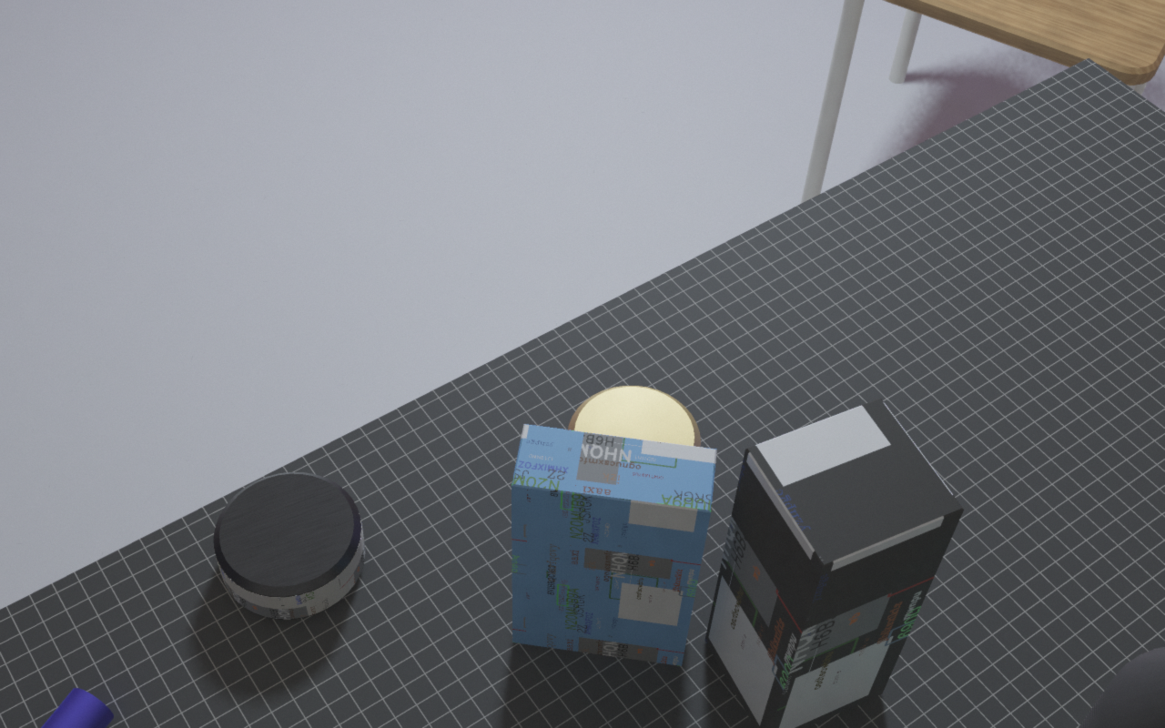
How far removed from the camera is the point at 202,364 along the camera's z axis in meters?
2.041

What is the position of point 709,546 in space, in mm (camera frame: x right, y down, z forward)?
(77, 111, 861)

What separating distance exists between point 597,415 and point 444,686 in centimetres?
17.7

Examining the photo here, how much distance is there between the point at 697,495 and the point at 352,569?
23.5 cm

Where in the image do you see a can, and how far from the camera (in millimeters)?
[289,545], 810 millimeters

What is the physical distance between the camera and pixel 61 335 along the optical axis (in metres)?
2.066

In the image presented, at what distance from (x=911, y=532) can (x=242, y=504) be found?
0.394 m

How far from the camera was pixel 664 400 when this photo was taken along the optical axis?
0.791m

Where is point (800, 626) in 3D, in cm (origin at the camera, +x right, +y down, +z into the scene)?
(10.5, 12.6, 67.8)

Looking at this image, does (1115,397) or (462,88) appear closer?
(1115,397)

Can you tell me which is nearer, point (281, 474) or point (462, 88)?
point (281, 474)

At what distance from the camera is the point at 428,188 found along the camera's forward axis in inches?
89.98

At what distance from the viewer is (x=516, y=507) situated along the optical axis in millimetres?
704

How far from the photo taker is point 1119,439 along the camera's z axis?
3.029 ft

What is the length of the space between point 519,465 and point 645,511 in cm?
6.6

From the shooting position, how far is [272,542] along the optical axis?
0.811m

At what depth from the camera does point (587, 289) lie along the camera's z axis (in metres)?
2.159

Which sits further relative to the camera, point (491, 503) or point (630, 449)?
point (491, 503)
